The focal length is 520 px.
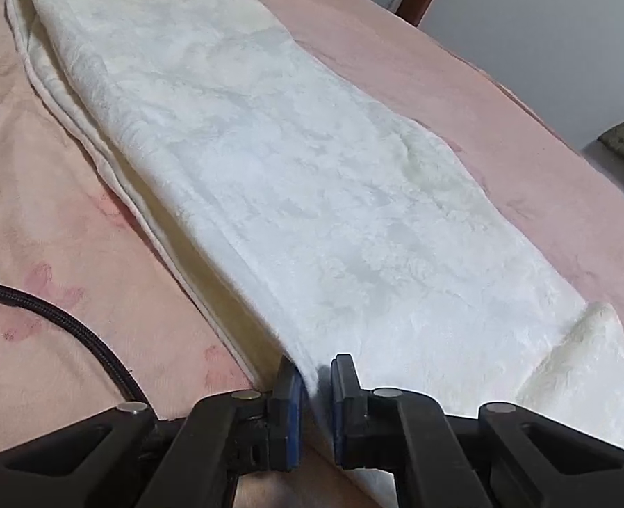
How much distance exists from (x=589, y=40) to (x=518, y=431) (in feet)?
5.73

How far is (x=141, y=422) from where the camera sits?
0.280ft

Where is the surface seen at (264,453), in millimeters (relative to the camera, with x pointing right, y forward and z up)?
(-9, 98, -39)

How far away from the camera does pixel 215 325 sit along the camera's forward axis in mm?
162

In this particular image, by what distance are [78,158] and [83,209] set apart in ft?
0.10

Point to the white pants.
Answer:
(292, 172)

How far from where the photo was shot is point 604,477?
2.44 inches

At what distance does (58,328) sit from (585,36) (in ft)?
5.78

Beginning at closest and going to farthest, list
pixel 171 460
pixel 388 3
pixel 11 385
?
pixel 171 460 < pixel 11 385 < pixel 388 3

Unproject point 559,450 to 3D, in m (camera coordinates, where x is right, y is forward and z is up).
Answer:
(0.042, 0.078, -0.034)

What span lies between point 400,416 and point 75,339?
10.2 centimetres

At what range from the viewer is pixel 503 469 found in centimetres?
7.6

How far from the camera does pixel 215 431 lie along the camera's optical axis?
0.08m

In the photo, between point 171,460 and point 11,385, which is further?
point 11,385

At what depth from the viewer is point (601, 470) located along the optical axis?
0.228 feet

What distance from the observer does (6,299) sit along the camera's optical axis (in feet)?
0.46

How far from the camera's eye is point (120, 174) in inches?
7.27

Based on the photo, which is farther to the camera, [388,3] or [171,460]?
[388,3]
